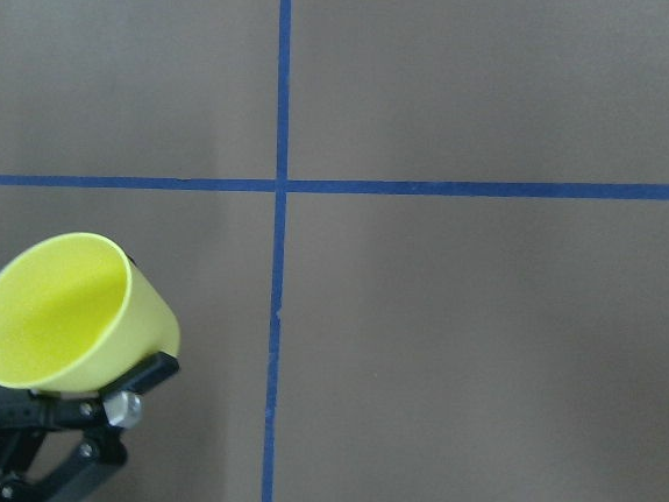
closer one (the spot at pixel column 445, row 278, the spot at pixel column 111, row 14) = The spot at pixel column 445, row 278.
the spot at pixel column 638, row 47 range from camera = 34.7 centimetres.
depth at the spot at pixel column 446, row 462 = 39.4 centimetres.
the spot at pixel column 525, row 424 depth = 37.4 centimetres.
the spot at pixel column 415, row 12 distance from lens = 39.6 centimetres.
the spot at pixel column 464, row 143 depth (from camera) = 38.5 centimetres.
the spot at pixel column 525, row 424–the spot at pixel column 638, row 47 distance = 26.0 centimetres.
